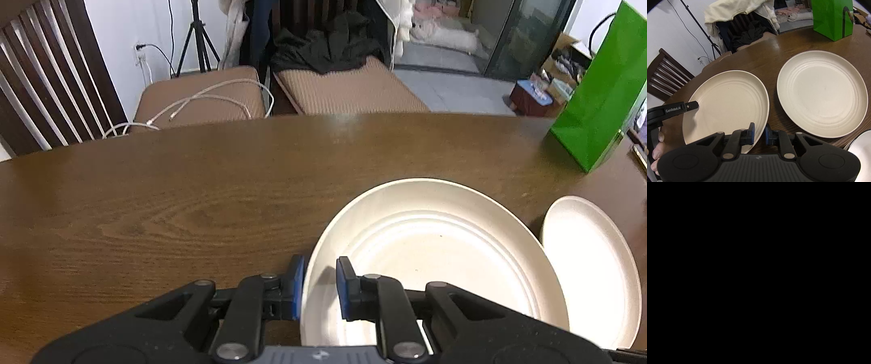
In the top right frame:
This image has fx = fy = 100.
| camera depth of the cream ribbed plate @ (728, 103) | 19.9 cm |
| pixel (838, 97)-pixel (815, 57) closer to camera | Pixel (838, 97) |
| closest to lens, pixel (694, 116) or pixel (798, 152) | Pixel (798, 152) |
| lens-to-pixel (732, 117) distance | 18.4 cm |
